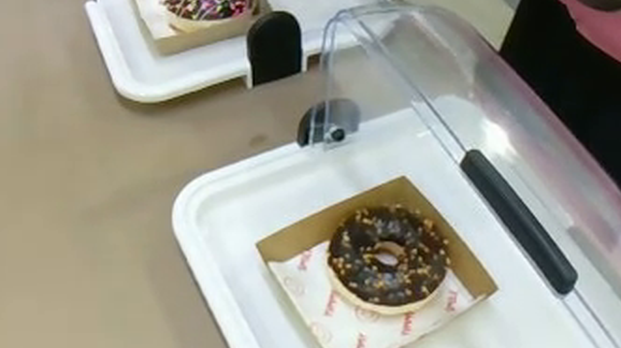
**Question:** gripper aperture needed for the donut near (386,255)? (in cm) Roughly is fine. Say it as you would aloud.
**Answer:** Nine centimetres

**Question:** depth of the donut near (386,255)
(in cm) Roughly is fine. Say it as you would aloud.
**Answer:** Fifty-two centimetres

